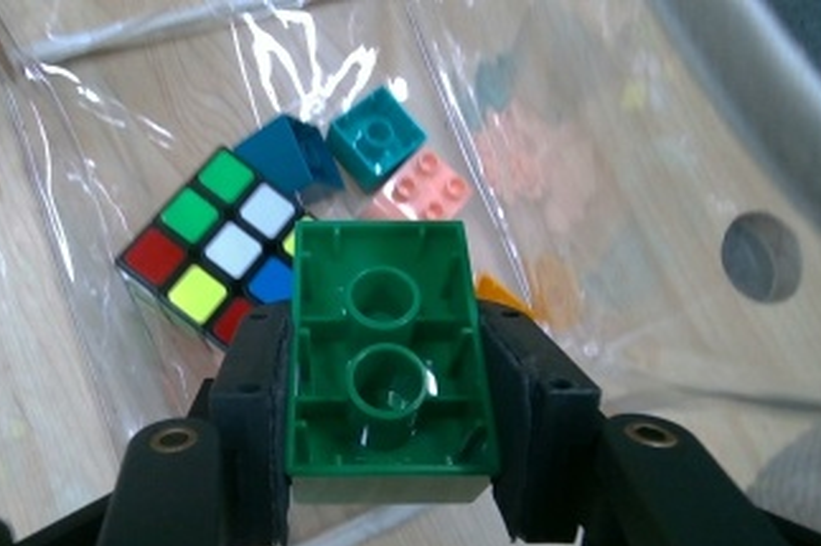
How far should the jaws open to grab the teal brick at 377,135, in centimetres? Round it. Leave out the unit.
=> 4
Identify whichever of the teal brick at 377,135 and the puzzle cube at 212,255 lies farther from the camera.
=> teal brick
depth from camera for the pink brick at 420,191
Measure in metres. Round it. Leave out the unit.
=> 0.24
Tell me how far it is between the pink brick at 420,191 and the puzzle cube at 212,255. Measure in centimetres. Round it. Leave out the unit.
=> 10
